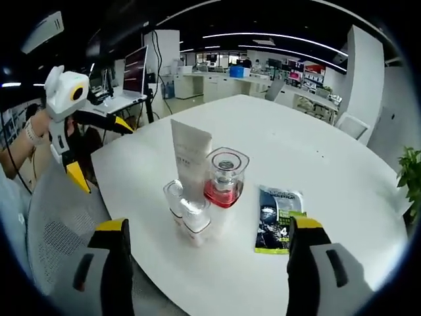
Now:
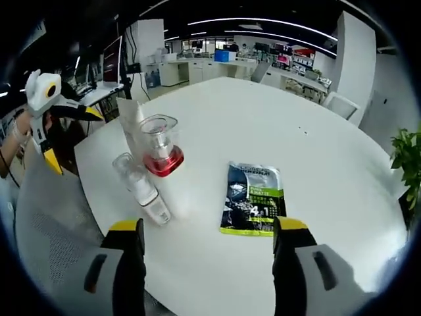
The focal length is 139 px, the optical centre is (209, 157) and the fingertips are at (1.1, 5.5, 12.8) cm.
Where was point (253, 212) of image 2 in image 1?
[282, 233]
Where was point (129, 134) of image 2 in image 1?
[183, 161]
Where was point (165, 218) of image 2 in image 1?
[206, 241]
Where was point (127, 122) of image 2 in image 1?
[182, 147]
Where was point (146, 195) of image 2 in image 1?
[201, 224]
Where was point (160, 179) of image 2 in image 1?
[220, 209]
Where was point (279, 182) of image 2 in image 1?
[303, 205]
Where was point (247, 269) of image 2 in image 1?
[277, 283]
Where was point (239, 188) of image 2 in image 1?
[269, 211]
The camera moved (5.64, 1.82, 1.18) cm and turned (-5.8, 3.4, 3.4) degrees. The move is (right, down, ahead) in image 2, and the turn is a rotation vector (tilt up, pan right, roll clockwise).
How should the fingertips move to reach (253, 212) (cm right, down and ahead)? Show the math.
Match in image 1: (282, 233)
Lens distortion: too large to triangulate
Estimated depth ≈ 21.0 cm
Right of the camera ≈ 7.4 cm
Down from the camera ≈ 9.2 cm
Offset = (right, down, depth) − fingertips = (7.4, 9.2, 21.0) − (1.1, 5.5, 12.8) = (6.3, 3.7, 8.2) cm
Between the fingers? no
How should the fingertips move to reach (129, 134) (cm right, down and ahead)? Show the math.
Match in image 1: (183, 161)
Lens distortion: too large to triangulate
Estimated depth ≈ 14.4 cm
Right of the camera ≈ -9.5 cm
Down from the camera ≈ -2.8 cm
Offset = (right, down, depth) − fingertips = (-9.5, -2.8, 14.4) − (1.1, 5.5, 12.8) = (-10.6, -8.3, 1.6) cm
Between the fingers? no
